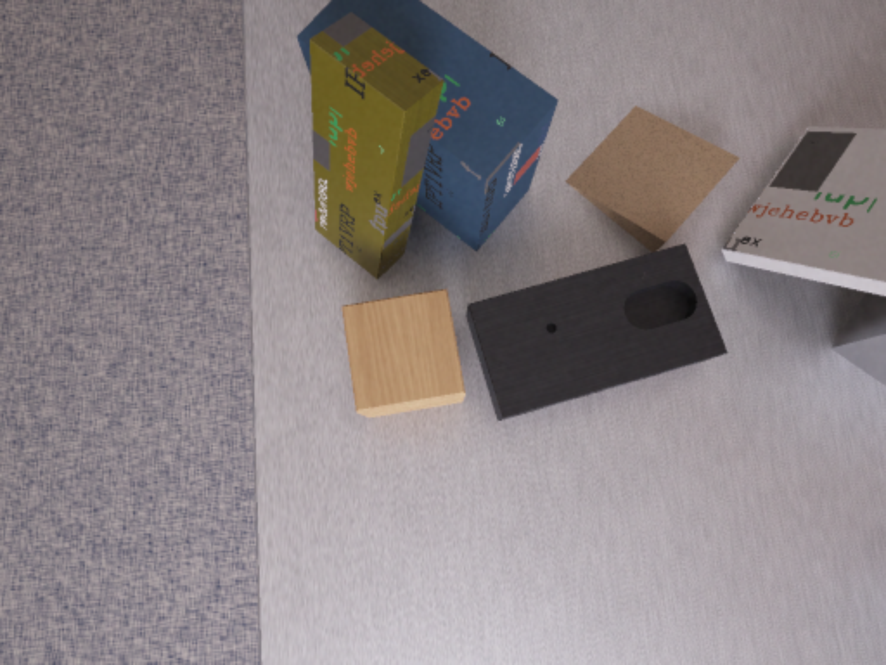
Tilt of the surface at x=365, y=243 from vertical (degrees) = 17°
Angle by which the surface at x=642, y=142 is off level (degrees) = 16°
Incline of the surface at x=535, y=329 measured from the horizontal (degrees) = 0°
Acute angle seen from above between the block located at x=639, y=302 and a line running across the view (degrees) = 16°
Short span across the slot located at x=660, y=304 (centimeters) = 2 cm
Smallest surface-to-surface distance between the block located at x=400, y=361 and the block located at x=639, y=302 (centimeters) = 1 cm
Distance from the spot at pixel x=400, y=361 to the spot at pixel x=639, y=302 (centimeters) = 14 cm
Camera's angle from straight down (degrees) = 11°
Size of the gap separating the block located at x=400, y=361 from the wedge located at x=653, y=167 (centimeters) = 11 cm
